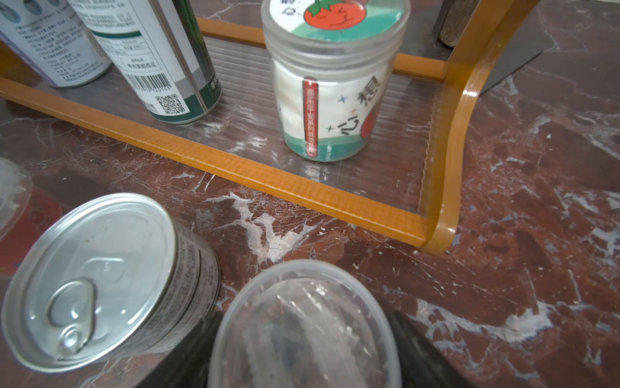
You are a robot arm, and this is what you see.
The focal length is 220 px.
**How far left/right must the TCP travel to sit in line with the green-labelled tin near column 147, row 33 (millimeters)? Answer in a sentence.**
To be in line with the green-labelled tin near column 147, row 33, the fingertips should slide 108 millimetres left.

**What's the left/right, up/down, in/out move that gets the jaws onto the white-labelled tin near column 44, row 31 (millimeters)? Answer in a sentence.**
Your fingertips get to the white-labelled tin near column 44, row 31 if you move the hand 242 millimetres left, 125 millimetres up and 179 millimetres forward.

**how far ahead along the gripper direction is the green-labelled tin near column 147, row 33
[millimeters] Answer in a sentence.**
The remaining forward travel before the fingers are even with the green-labelled tin near column 147, row 33 is 116 millimetres.

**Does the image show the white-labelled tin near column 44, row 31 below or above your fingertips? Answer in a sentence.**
The white-labelled tin near column 44, row 31 appears above the fingertips in the image.

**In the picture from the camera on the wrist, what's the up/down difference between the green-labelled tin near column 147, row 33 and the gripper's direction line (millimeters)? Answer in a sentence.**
Looking through the wrist camera, the vertical separation between the gripper's forward line and the green-labelled tin near column 147, row 33 is 114 millimetres up.

